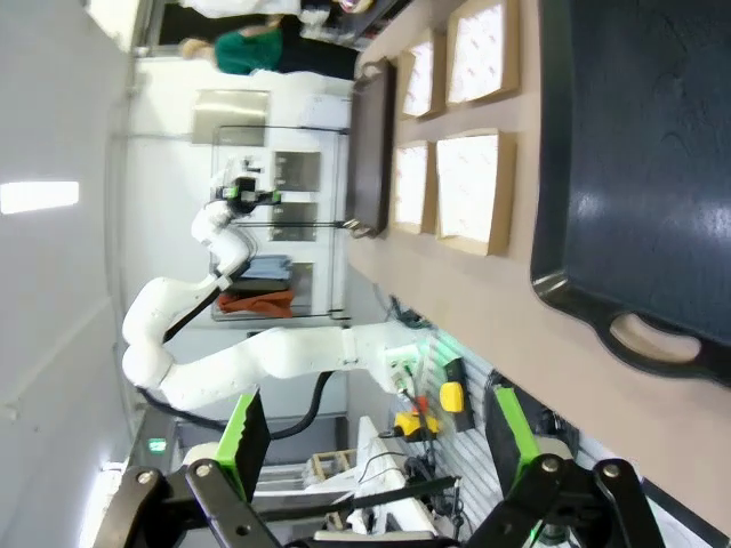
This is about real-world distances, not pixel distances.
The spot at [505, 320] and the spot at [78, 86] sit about 3.54 metres from each other.
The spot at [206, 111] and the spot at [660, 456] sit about 4.41 metres from each other.
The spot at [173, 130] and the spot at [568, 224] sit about 4.29 metres from each other.
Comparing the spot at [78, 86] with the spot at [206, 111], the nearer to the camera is the spot at [78, 86].
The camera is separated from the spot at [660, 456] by 0.24 metres.
